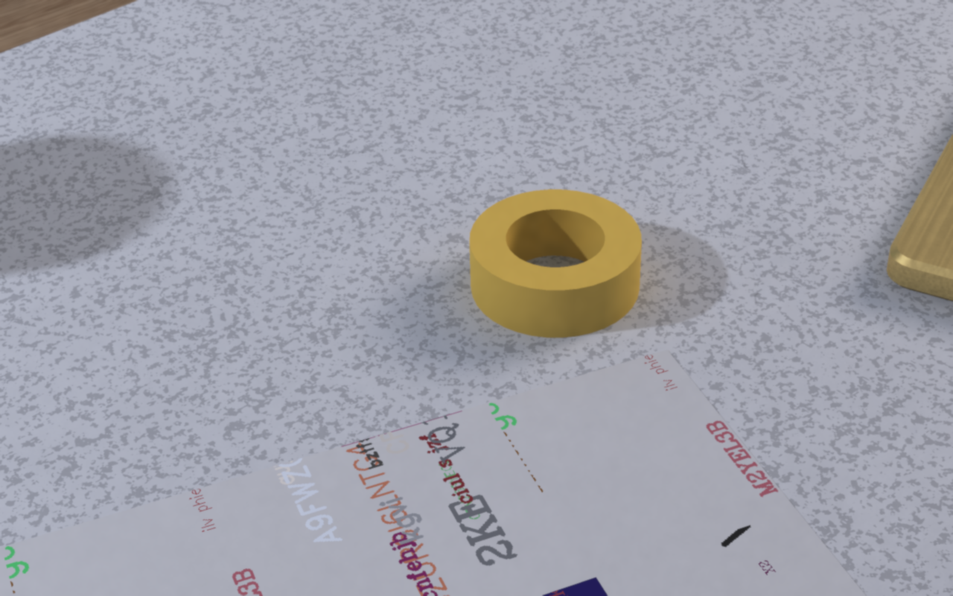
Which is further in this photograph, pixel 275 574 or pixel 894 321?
pixel 894 321

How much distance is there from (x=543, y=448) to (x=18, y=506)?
15.1 cm

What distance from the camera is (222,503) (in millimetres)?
458

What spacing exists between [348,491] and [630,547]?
8.2 centimetres

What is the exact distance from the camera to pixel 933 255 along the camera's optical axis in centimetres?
52.2

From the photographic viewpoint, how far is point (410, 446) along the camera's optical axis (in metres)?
0.474

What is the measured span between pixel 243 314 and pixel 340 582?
12.3 centimetres

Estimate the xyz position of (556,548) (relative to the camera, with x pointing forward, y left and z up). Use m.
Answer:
(0.441, -0.022, -0.068)

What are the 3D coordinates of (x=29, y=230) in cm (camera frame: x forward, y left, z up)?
(56.6, 15.6, 2.4)

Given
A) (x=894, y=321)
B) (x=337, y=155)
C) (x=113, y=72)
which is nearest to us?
(x=894, y=321)

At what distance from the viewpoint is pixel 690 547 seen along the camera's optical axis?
440 mm

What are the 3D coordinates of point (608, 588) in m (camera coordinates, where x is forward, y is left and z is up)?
(0.429, -0.035, -0.077)

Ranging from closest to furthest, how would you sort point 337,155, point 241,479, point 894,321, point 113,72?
point 241,479, point 894,321, point 337,155, point 113,72

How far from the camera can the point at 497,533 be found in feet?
1.463

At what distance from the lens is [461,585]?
0.431 metres

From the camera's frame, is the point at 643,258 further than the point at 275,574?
Yes

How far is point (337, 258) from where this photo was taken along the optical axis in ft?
1.800

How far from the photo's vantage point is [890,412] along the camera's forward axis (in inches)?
18.95

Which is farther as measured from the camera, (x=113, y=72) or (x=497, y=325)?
(x=113, y=72)

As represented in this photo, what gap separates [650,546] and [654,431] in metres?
0.046

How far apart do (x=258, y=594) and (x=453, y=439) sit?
0.256 ft

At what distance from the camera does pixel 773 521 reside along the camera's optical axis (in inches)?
17.60

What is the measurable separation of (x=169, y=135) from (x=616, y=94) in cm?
17.2
